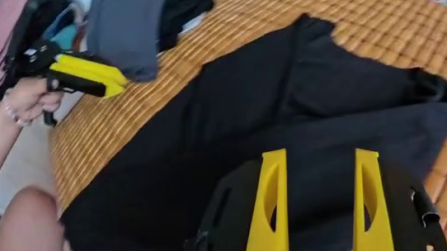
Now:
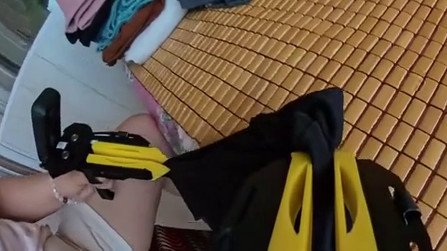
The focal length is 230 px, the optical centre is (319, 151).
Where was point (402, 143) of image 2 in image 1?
out of view
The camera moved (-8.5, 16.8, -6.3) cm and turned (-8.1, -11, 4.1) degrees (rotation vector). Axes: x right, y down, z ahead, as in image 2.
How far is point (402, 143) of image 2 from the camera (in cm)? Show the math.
Same point in image 1: out of view, so can't triangulate
Depth ≈ 25.8 cm
